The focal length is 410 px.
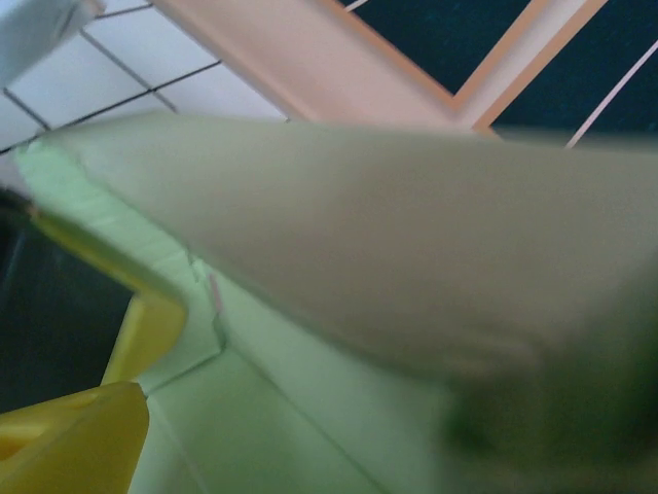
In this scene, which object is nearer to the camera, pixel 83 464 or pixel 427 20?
pixel 83 464

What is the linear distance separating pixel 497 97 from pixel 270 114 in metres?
0.224

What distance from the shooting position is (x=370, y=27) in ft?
1.254

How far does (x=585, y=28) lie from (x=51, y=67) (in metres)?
0.435

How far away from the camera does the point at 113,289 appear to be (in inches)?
4.68

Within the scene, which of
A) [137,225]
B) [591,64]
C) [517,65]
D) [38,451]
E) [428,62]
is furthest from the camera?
[428,62]

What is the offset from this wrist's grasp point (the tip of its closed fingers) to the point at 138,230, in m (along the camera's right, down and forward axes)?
(-0.068, -0.042, 0.048)

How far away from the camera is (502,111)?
0.366 meters

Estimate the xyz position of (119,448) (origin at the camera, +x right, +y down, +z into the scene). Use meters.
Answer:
(-0.044, 0.041, 0.085)

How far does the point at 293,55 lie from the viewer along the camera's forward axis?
0.438 meters

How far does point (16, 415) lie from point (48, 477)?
1.8 centimetres

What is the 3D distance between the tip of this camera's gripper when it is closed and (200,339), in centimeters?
10.0

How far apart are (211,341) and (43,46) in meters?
0.122

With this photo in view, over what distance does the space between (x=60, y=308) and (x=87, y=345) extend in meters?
0.015

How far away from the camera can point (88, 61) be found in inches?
14.42

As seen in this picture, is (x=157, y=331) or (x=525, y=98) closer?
(x=157, y=331)

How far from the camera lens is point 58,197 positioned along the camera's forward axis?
4.82 inches

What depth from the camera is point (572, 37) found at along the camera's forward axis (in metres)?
0.311

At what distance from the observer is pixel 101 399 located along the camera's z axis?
3.17 inches

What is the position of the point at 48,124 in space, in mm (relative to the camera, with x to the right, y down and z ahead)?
(-221, -100, 317)

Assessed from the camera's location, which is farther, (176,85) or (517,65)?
(176,85)

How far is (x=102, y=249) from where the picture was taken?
131mm

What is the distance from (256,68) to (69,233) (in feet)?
1.300

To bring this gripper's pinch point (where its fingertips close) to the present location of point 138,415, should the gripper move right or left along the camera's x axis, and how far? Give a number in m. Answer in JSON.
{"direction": "left", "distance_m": 0.046}

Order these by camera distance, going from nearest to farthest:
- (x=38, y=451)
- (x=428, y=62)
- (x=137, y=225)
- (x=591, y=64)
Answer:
(x=38, y=451) < (x=137, y=225) < (x=591, y=64) < (x=428, y=62)

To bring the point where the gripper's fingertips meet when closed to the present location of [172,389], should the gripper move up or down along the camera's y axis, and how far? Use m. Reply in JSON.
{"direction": "down", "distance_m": 0.023}

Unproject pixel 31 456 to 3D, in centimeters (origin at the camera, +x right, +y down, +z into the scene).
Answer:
(-4.6, 3.2, 6.2)
